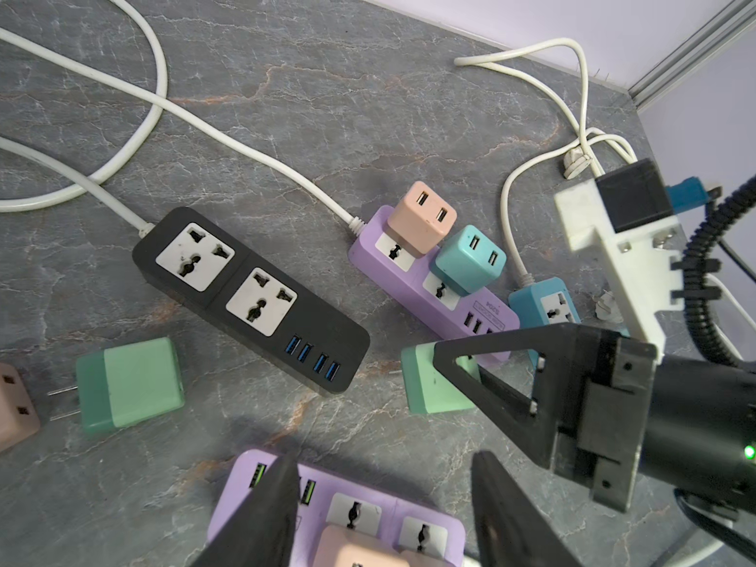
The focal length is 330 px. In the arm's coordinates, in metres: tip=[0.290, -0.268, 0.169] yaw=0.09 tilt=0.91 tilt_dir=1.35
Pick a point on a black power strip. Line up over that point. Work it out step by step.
Black power strip: at (193, 260)
Where the gripper would land: (293, 449)
Offset right in the picture ≈ -0.079 m
Offset up in the picture ≈ 0.108 m
Picture right, in the arm's axes = (cos(yaw), sin(yaw)) = (cos(0.09), sin(0.09)) = (0.996, 0.090)
Picture up, in the arm's axes = (-sin(yaw), cos(yaw)) = (-0.090, 0.996)
Move = offset right * picture right + offset up * picture up = -0.079 * (0.996, 0.090) + 0.108 * (-0.090, 0.996) = (-0.088, 0.100) m
New position = tip + move = (0.290, -0.268) + (-0.088, 0.100) = (0.202, -0.168) m
Length of the move = sqrt((-0.088)^2 + 0.100^2) = 0.133 m
Lined up before moving (within 0.02 m)? 0.133 >= 0.02, so no
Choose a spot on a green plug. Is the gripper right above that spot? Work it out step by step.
Green plug: at (128, 378)
Where the gripper would land: (293, 449)
Offset right in the picture ≈ -0.099 m
Offset up in the picture ≈ 0.037 m
Picture right, in the arm's axes = (cos(yaw), sin(yaw)) = (cos(0.09), sin(0.09)) = (0.996, 0.090)
Picture up, in the arm's axes = (-sin(yaw), cos(yaw)) = (-0.090, 0.996)
Move = offset right * picture right + offset up * picture up = -0.099 * (0.996, 0.090) + 0.037 * (-0.090, 0.996) = (-0.102, 0.028) m
New position = tip + move = (0.290, -0.268) + (-0.102, 0.028) = (0.188, -0.240) m
Length of the move = sqrt((-0.102)^2 + 0.028^2) = 0.106 m
Lined up (within 0.02 m)? 0.106 >= 0.02, so no
